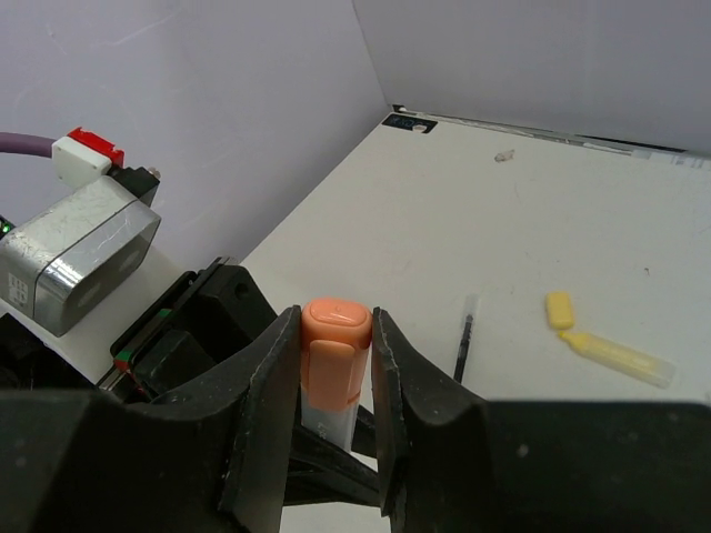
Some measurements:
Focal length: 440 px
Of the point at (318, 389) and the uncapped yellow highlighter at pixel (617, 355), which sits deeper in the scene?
The uncapped yellow highlighter at pixel (617, 355) is deeper.

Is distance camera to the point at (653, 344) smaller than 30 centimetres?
No

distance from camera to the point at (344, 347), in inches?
About 5 inches.

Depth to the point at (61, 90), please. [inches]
20 inches, roughly.

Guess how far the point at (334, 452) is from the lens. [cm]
It's roughly 18 centimetres from the lens.

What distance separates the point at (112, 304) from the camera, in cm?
The point at (112, 304) sits about 17 centimetres away.

